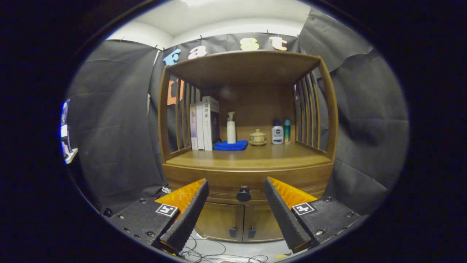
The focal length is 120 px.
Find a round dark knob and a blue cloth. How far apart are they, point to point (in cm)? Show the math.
Round dark knob: at (243, 196), depth ≈ 21.3 cm
Blue cloth: at (223, 146), depth ≈ 48.4 cm
Gap across the image ≈ 11.5 cm
Depth gap = 48.4 − 21.3 = 27.1 cm
Straight-line distance = √(gap across the image² + depth gap²) = √(11.5² + 27.1²) = 29.4 cm
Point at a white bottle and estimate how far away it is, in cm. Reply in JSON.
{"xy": [276, 130], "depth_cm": 55.8}
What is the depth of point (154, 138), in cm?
93.3
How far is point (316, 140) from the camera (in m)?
0.377
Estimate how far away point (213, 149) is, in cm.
48.7
